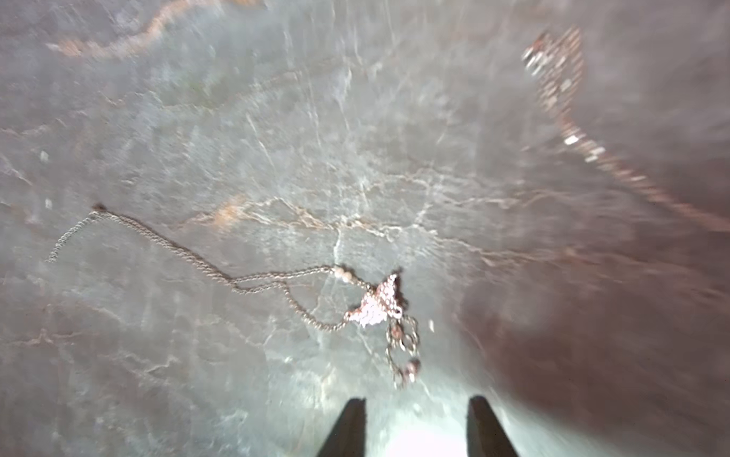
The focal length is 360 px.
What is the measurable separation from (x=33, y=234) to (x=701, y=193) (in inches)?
13.44

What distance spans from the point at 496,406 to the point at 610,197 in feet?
0.25

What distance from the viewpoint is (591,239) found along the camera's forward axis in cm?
10.8

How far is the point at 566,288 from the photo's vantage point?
0.364 feet

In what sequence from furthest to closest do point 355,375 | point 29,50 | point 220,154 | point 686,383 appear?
point 29,50 > point 220,154 > point 355,375 > point 686,383

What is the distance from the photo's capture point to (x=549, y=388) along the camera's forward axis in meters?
0.11

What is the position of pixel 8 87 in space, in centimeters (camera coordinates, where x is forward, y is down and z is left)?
(27.5, -9.0, 23.9)

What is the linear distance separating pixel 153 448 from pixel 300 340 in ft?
0.33

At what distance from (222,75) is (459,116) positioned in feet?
0.40

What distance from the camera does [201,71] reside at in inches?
7.55

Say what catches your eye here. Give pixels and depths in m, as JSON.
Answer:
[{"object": "pendant", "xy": [375, 306], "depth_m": 0.142}]

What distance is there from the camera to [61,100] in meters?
0.25

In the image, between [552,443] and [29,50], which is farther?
[29,50]

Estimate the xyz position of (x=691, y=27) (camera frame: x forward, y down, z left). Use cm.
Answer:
(9.7, -5.8, -10.0)

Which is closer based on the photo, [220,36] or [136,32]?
[220,36]

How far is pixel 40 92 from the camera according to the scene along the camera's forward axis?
0.26 m

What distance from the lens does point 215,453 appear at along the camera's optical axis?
0.18 meters

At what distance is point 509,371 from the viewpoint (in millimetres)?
119
